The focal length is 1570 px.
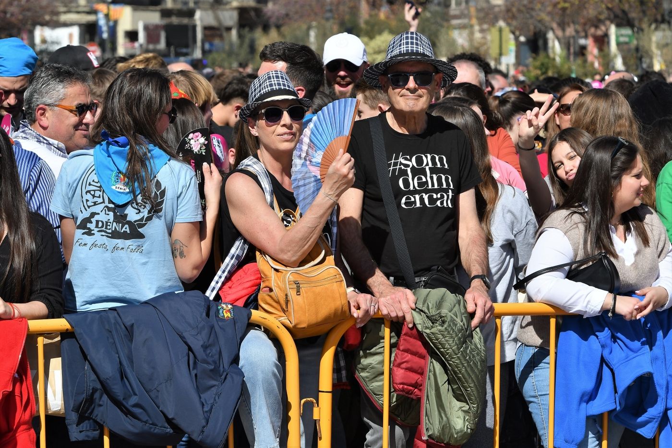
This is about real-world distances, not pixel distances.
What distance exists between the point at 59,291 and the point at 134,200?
0.52 m

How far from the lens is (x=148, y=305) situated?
6727 millimetres

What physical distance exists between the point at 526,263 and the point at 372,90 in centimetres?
239

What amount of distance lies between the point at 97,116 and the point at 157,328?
6.46ft

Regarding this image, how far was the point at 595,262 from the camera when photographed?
7523mm

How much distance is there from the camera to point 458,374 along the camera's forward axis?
6957mm

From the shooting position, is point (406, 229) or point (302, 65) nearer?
point (406, 229)

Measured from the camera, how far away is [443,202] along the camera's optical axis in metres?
7.73

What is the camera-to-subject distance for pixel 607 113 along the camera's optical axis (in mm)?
9984

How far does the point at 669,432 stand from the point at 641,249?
2.98 feet

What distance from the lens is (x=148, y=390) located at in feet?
21.4

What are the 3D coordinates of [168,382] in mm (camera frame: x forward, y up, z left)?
(6496, -655, 694)

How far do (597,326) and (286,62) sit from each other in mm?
4087

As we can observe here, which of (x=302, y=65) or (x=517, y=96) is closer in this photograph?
(x=302, y=65)

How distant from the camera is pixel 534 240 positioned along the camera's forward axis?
8.67 meters

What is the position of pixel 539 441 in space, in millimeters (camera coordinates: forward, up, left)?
(8406, -1167, -1091)

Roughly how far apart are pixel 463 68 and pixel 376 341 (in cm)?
750

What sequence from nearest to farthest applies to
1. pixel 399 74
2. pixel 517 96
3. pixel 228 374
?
pixel 228 374 < pixel 399 74 < pixel 517 96

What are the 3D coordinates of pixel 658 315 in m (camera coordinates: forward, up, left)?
(7.91, -0.46, -1.62)

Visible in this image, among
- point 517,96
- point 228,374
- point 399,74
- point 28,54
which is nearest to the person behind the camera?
point 228,374

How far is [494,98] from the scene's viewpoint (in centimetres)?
1420

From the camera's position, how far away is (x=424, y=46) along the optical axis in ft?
26.5

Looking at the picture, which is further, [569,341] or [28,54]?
[28,54]
